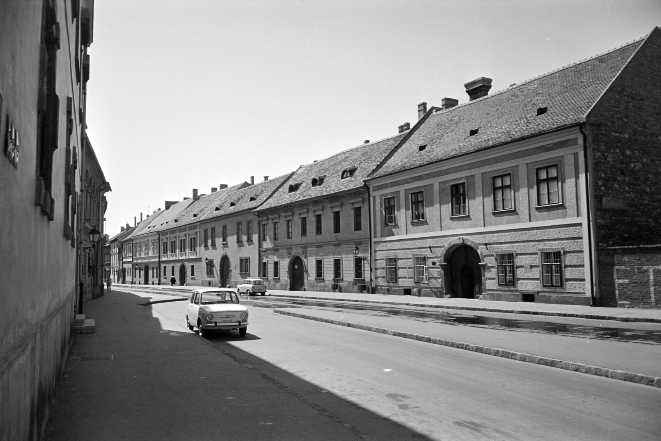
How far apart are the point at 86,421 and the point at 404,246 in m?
28.1

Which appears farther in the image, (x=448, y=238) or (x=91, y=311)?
(x=448, y=238)

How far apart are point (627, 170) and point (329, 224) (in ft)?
74.1

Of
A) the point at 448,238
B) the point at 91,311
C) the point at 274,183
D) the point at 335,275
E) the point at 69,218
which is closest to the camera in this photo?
the point at 69,218

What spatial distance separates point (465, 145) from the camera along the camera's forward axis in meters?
30.0

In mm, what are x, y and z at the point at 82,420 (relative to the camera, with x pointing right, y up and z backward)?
(-3367, -2718, -6996)

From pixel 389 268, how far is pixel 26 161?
3141 centimetres

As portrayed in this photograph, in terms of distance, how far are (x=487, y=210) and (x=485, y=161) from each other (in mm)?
2726

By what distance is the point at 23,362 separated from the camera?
14.2 feet

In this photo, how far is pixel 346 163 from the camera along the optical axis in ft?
144

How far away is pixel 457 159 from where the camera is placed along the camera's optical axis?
29.7m

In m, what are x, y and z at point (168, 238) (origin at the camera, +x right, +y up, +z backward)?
(-23.16, -2.60, -73.69)

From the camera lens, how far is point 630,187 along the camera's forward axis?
2473 centimetres

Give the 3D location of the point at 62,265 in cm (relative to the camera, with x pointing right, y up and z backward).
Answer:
(-525, -89, -1009)

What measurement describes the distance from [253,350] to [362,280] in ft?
82.2

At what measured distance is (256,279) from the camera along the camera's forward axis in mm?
45812

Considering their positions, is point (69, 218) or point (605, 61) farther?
point (605, 61)

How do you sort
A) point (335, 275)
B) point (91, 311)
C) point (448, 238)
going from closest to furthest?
1. point (91, 311)
2. point (448, 238)
3. point (335, 275)

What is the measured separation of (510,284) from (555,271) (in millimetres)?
2608

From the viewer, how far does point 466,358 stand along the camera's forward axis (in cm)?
1117

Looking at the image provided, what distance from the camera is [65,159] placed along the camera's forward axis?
10.2 m

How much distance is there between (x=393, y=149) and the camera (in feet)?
126

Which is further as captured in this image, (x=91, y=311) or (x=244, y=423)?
(x=91, y=311)
